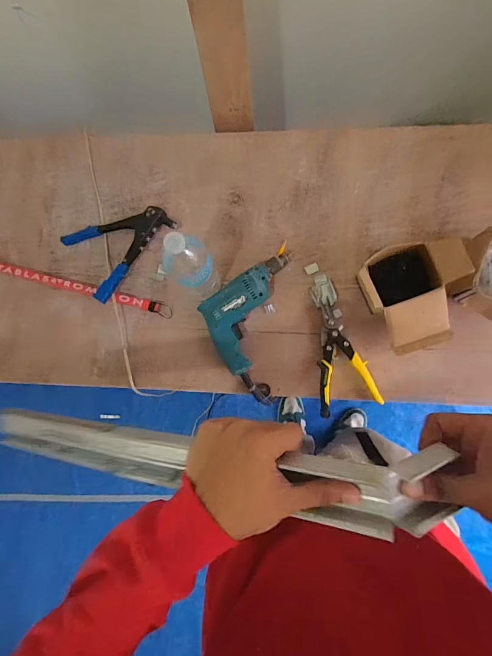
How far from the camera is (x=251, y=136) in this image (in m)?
0.793

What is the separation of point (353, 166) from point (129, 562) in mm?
784

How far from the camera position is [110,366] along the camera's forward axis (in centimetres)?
74.5

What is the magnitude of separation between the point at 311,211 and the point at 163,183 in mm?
342

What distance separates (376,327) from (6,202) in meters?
0.885

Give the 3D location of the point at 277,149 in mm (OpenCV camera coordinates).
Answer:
(72, -402, 775)

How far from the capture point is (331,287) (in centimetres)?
71.8

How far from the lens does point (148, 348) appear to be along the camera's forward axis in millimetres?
748

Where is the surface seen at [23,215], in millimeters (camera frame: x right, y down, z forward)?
(-515, -260, 797)

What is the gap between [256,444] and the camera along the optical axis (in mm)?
272

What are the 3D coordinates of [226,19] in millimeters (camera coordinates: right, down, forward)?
(-36, -568, 634)

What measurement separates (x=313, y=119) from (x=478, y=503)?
1211 mm

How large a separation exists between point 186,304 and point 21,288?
393 millimetres

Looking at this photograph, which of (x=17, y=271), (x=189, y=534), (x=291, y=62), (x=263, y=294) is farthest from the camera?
(x=291, y=62)

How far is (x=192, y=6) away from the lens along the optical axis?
61.2 centimetres

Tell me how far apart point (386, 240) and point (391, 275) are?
0.106 metres

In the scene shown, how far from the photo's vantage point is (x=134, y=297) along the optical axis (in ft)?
2.441

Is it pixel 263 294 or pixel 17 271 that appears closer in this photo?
pixel 263 294

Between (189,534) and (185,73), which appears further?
(185,73)

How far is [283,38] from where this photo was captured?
3.218 ft

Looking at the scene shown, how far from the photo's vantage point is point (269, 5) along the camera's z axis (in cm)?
92.6

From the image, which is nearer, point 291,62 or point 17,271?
point 17,271

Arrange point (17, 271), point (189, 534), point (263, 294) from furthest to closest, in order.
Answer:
point (17, 271)
point (263, 294)
point (189, 534)
